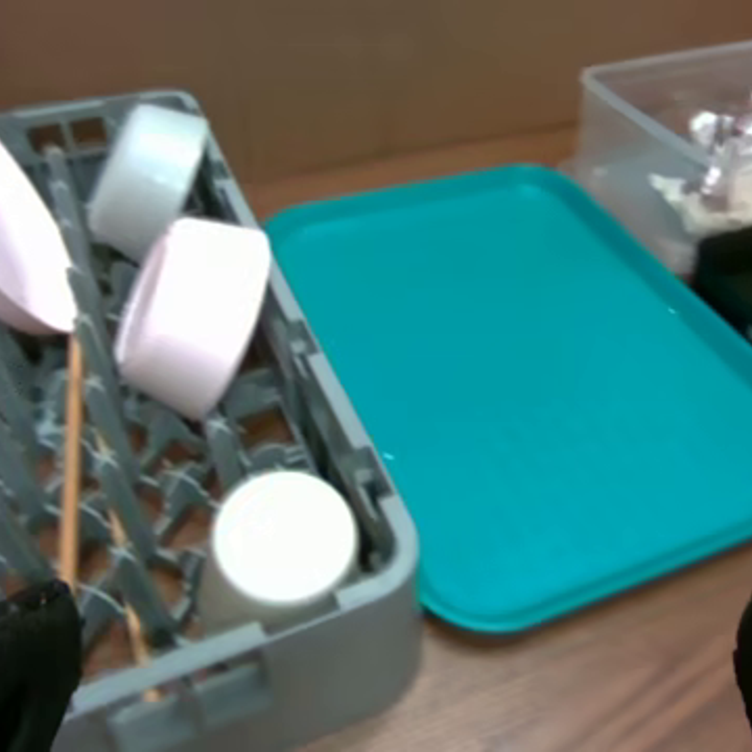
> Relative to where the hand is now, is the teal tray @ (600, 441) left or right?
Right
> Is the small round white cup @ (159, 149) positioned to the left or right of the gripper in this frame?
Left
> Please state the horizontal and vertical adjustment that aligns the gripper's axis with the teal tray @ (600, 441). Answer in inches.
Right 4.9 inches, down 6.3 inches
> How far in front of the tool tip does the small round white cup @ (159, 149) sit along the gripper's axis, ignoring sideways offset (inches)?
Approx. 15.7 inches
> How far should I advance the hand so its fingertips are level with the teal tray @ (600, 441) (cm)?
Approx. 30.7 centimetres
